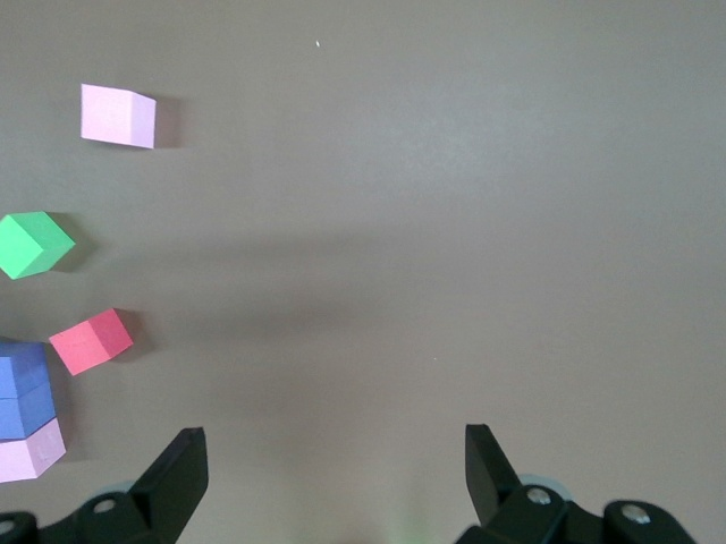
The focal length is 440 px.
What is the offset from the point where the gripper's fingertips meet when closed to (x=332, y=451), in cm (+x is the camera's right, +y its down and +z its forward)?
(-3.9, 21.2, 50.5)

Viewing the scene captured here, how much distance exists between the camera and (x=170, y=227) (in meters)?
0.60

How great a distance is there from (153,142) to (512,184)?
481mm

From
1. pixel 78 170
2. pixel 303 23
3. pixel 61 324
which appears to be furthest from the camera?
pixel 61 324

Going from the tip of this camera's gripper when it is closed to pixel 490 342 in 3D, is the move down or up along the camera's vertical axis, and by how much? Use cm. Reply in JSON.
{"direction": "down", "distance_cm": 3.9}

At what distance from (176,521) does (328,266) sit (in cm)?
49.3

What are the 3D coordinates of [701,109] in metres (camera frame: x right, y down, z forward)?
(0.434, -0.213, 0.562)

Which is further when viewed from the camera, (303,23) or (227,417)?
(227,417)

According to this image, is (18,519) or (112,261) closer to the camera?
(18,519)

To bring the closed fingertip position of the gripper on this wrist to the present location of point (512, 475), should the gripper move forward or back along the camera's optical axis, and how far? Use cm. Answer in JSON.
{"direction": "back", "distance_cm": 4.9}

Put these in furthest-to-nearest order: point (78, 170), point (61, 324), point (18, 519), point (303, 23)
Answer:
point (61, 324) → point (78, 170) → point (303, 23) → point (18, 519)

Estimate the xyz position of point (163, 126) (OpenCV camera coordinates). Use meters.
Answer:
(-0.268, -0.196, 0.578)

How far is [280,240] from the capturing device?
60.6cm

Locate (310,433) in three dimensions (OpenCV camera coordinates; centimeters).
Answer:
(-8.4, 24.2, 66.3)

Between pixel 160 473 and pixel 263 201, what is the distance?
508mm

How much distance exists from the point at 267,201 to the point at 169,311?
0.706 ft

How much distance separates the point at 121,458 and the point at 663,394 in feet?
2.71

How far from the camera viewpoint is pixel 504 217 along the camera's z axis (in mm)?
594

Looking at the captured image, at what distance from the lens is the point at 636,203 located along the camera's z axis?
1.927 feet

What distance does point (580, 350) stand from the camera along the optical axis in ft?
2.07

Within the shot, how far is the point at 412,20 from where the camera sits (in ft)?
1.80

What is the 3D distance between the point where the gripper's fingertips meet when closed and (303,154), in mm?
478

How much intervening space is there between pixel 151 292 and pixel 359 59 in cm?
42.9

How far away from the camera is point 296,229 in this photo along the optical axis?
60.2 centimetres

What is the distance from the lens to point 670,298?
612mm

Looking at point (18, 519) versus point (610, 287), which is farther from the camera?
point (610, 287)

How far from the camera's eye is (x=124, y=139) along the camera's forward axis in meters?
0.53
